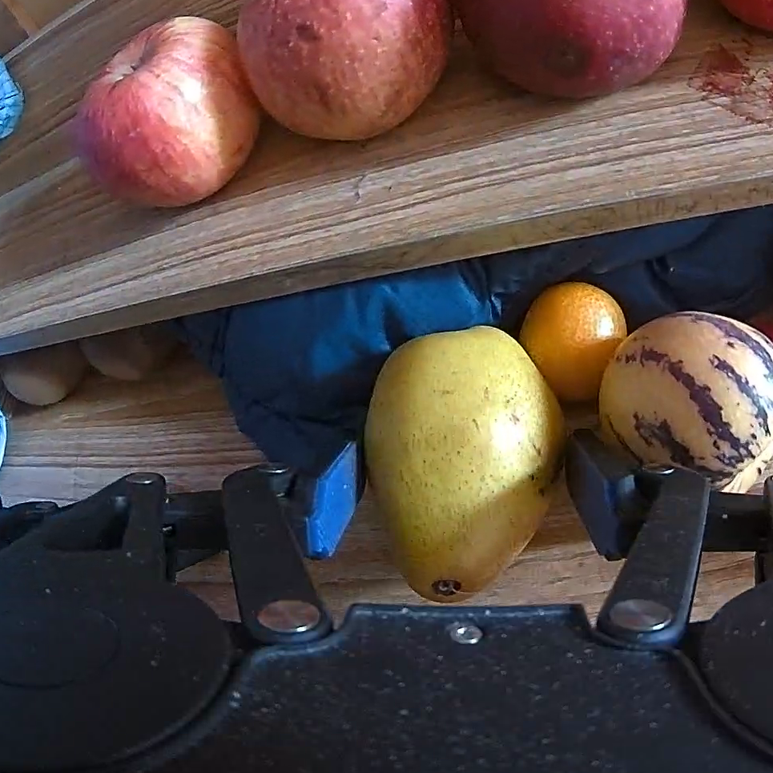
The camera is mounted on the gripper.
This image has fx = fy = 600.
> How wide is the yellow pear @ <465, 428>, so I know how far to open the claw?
~4.6 centimeters.
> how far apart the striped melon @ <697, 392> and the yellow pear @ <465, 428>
~5.2 centimeters.
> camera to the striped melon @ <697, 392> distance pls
~12.6 centimeters.
